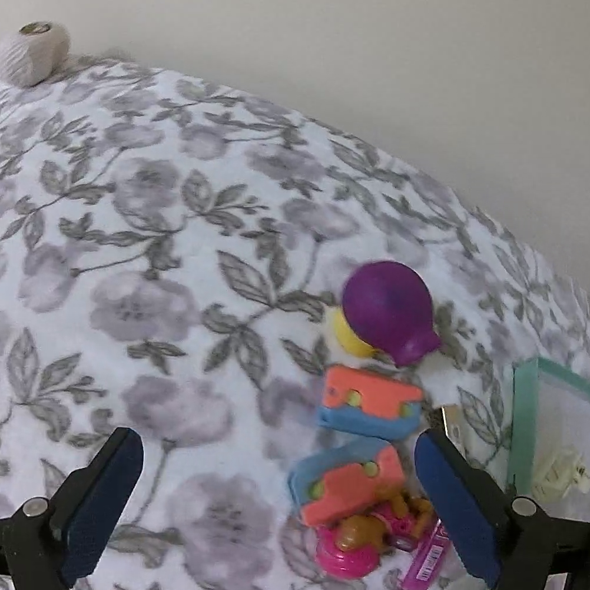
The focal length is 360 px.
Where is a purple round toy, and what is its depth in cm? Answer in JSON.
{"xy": [387, 311], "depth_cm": 20.4}
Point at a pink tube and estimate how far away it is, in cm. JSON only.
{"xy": [426, 562], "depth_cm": 18.7}
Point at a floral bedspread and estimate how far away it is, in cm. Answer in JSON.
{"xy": [54, 257], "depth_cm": 24.0}
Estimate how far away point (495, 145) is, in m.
0.320
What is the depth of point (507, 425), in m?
0.255
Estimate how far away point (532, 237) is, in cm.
38.2
